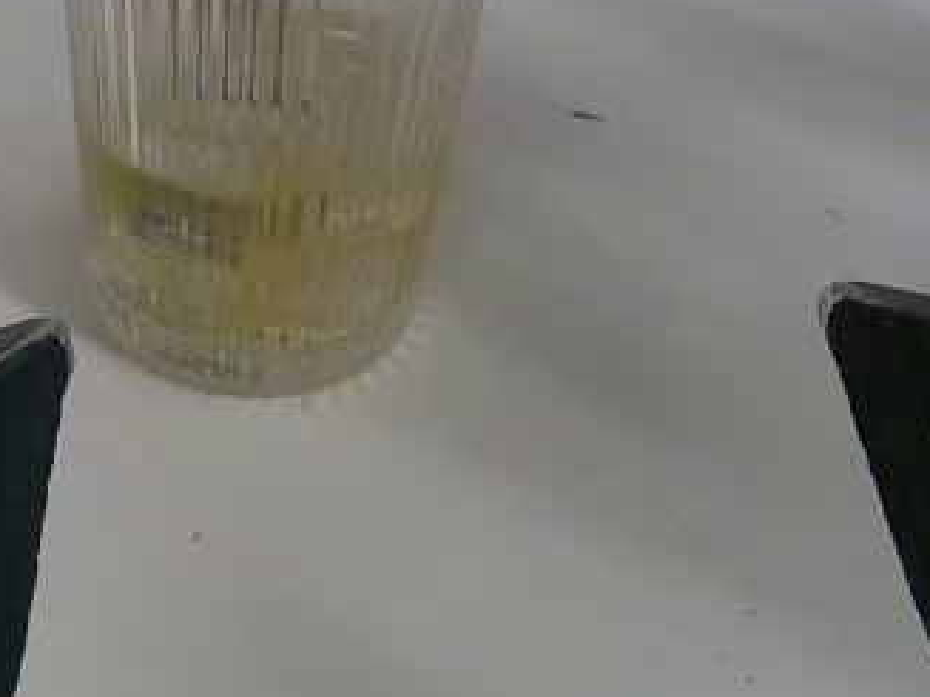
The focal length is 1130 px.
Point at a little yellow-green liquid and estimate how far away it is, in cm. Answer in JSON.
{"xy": [260, 200], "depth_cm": 17.9}
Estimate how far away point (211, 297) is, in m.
0.196
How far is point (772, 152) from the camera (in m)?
0.276
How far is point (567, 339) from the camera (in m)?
0.226
